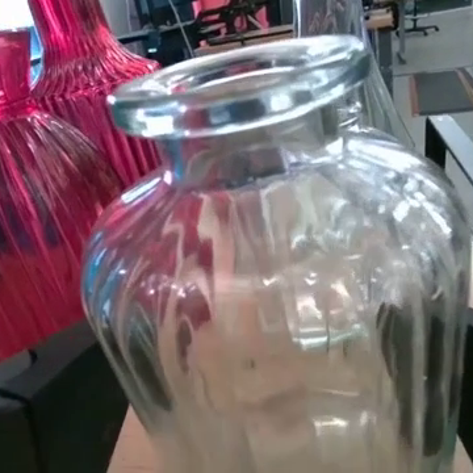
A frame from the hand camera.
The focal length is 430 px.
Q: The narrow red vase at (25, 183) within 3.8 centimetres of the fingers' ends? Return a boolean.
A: False
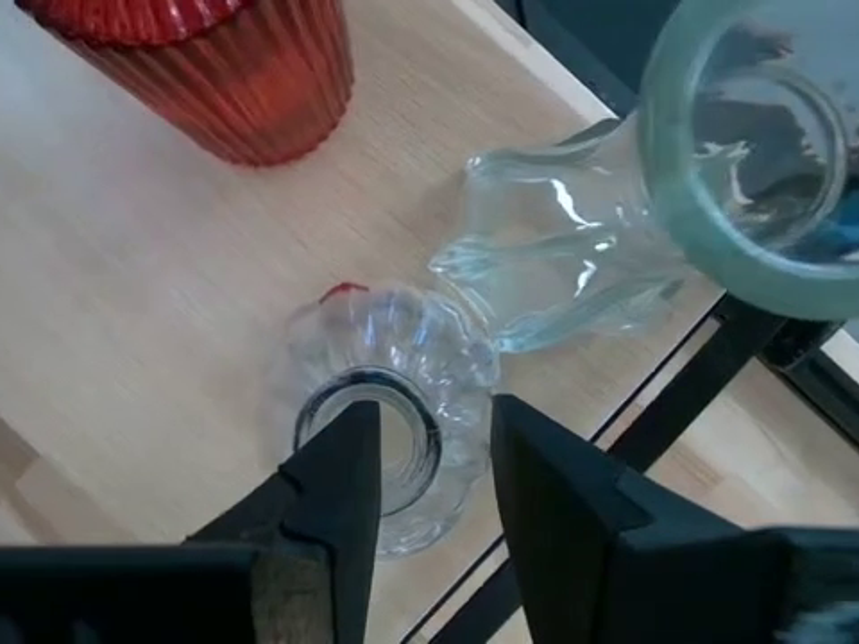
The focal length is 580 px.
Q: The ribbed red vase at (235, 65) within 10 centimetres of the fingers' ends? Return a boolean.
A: True
